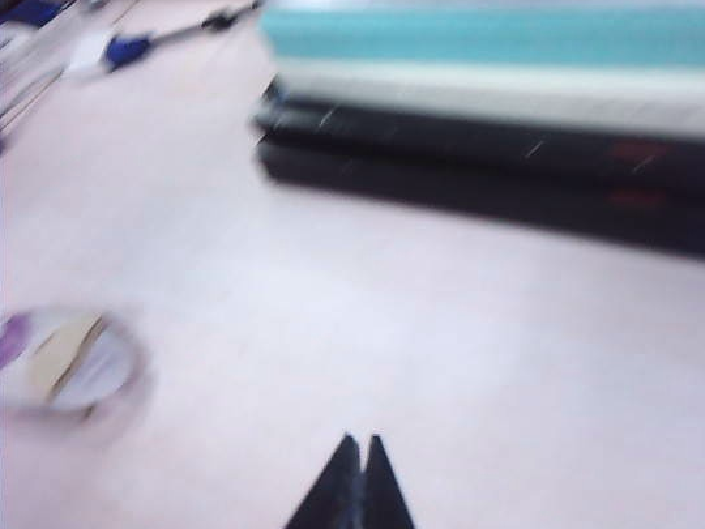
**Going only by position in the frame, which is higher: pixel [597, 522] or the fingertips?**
The fingertips

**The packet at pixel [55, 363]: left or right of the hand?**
Left

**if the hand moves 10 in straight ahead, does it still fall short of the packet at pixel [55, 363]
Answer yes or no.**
No

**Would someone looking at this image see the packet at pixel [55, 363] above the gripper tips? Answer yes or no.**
Yes

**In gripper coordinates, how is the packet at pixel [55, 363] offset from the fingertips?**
7.1 in left, then 5.5 in down, then 6.0 in forward

